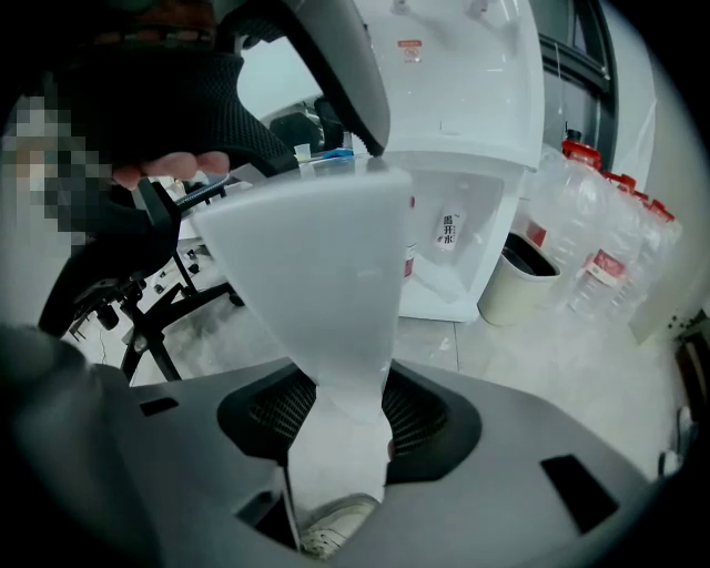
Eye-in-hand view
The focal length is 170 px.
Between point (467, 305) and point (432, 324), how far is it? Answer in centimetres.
Best guess: 10.9 centimetres.
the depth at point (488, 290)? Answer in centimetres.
37.0 centimetres or so.
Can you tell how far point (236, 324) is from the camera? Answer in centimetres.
Roughly 49.9 centimetres.
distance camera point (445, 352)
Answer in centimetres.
I'd say 36.4 centimetres.
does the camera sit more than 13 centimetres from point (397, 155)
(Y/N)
Y.
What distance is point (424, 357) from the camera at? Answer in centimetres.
Roughly 36.4 centimetres.
